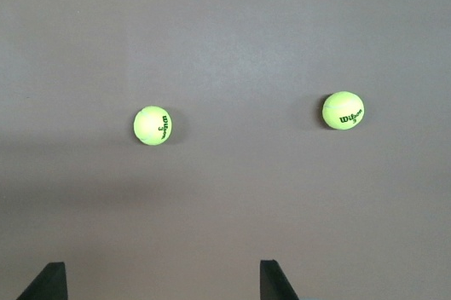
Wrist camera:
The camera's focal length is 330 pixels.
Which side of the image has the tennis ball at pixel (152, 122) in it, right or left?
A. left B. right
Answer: A
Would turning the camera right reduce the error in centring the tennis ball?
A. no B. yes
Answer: A
